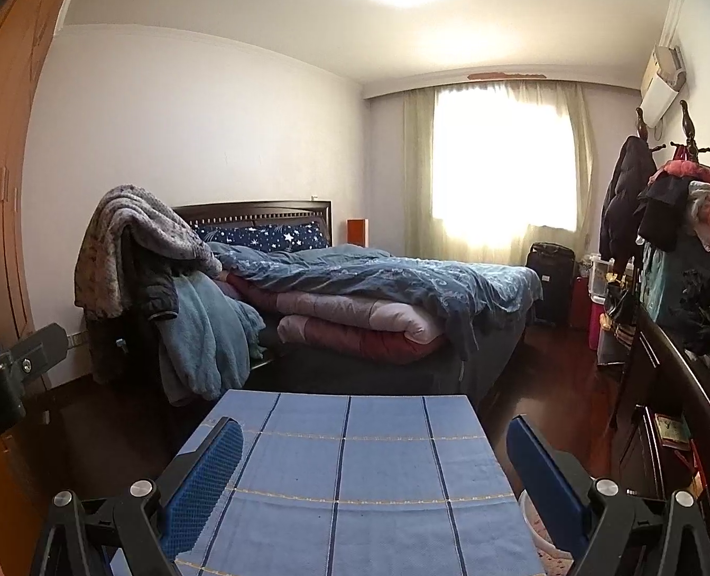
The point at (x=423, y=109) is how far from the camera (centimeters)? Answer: That's 324.6 centimeters.
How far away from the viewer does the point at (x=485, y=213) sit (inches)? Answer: 120.3 inches, roughly.
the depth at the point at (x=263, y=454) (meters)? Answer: 0.506 meters from the camera.
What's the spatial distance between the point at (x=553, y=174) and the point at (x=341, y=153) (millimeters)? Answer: It's about 2249 millimeters.
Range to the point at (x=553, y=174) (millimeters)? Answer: 2563 millimeters.
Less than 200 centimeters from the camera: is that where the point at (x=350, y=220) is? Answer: no
